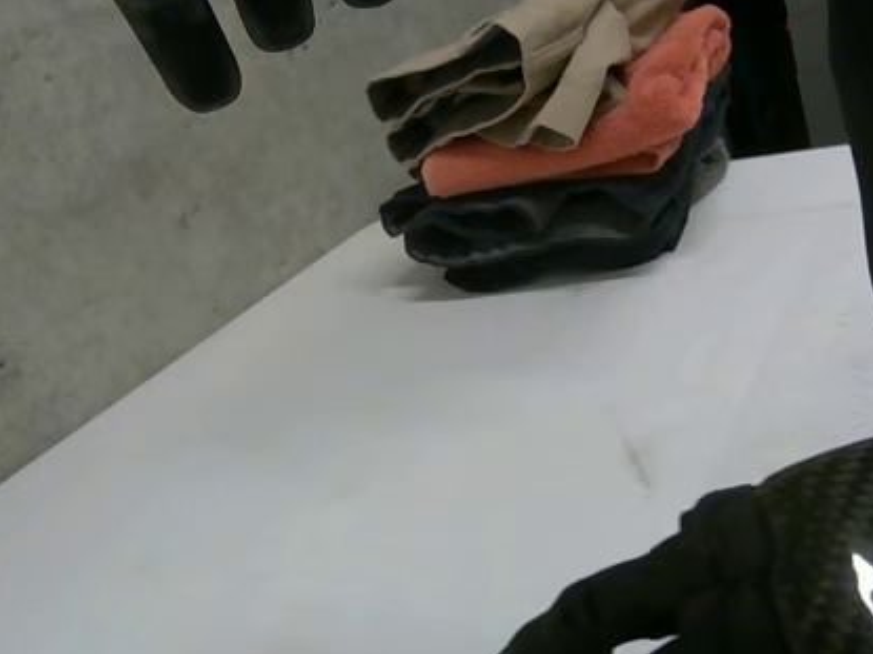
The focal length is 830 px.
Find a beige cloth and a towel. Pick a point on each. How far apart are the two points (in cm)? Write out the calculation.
Beige cloth: at (531, 72), depth ≈ 51.7 cm
Towel: at (634, 137), depth ≈ 53.2 cm
Difference across the image ≈ 7.7 cm
Depth difference = 53.2 - 51.7 = 1.5 cm
Total distance = √(difference across the image² + depth difference²) = √(7.7² + 1.5²) = 7.8 cm
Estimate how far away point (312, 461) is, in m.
0.486
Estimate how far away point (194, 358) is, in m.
0.735
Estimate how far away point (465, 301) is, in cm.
63.2
